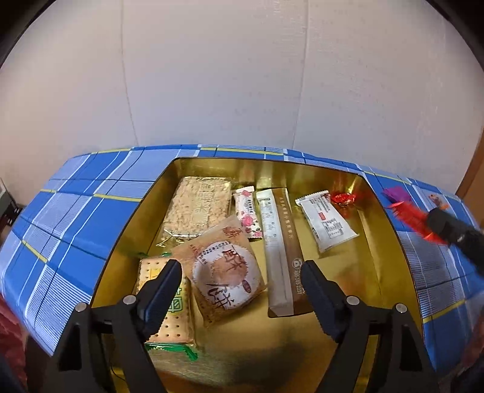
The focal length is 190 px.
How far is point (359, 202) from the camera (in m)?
0.23
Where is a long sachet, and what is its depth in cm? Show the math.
Pixel: (277, 248)
Opposite edges: (264, 255), (301, 249)
Span in the image = sqrt((301 - 264)**2 + (255 - 249)**2) = 37 px
Physical span ~ 3.9 cm
Depth = focal length * physical span / span in the image = 190 * 3.9 / 37 = 20.0 cm
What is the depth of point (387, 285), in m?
0.14
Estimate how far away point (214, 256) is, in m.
0.16
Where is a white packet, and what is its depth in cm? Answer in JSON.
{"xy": [328, 224], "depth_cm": 20.1}
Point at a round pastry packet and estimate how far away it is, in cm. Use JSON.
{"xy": [227, 272], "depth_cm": 15.0}
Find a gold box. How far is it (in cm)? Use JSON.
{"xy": [381, 272], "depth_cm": 16.0}
